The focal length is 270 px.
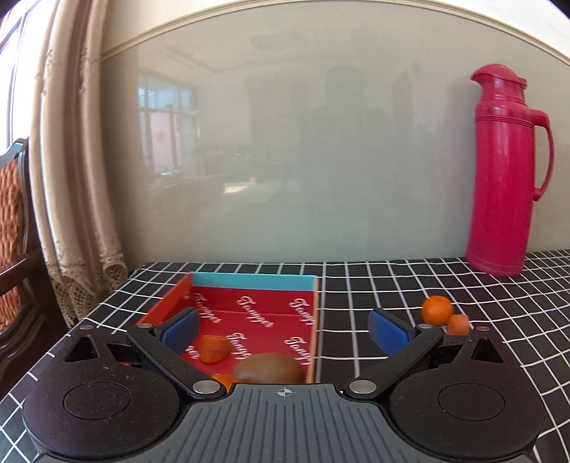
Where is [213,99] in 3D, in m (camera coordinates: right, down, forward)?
(-0.142, -0.291, 0.456)

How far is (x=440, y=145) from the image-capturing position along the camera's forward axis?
42.4 cm

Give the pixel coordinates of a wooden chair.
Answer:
[14,232]

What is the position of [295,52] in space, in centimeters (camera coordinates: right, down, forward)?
(1.9, -36.6, 40.5)

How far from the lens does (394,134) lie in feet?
1.424

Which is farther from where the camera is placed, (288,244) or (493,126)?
(288,244)

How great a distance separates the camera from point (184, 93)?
0.457 m

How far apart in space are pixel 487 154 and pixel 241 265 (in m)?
0.498

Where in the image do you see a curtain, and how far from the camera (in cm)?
(68, 160), 41.3 cm

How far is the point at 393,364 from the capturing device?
2.75 inches

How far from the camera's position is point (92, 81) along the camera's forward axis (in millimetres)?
383

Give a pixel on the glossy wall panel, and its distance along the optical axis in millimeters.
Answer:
[285,160], 481 millimeters

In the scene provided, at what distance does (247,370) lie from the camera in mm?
195

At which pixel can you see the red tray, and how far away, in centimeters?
[249, 285], 33.1 centimeters

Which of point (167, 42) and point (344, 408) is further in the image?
point (167, 42)

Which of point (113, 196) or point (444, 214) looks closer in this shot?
point (444, 214)

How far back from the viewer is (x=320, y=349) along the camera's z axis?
27.4 cm

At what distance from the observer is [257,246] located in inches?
21.39

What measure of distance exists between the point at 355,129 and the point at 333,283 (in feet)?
0.917

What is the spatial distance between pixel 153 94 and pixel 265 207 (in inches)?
14.32

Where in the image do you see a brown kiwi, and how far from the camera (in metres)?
(269, 368), 0.194 metres

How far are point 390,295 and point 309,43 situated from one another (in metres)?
0.469

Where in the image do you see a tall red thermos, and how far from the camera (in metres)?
(504, 171), 0.322 metres
